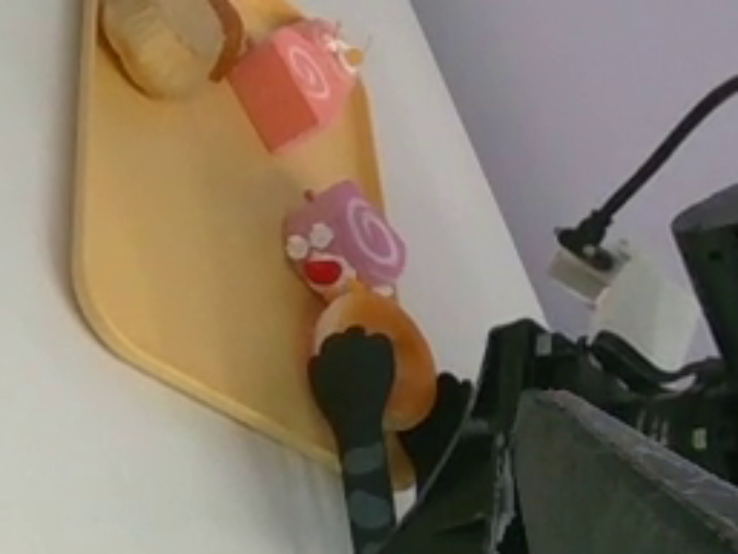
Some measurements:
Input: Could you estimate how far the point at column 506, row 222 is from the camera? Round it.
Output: I'd estimate 96 centimeters.
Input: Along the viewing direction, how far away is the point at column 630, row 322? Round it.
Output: I'd say 51 centimeters.
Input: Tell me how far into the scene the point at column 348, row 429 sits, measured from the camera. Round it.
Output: Approximately 55 centimeters.
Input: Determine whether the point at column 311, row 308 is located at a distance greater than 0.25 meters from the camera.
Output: yep
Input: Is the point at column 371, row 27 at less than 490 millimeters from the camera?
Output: nope
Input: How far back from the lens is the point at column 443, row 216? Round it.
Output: The depth is 82 centimeters.
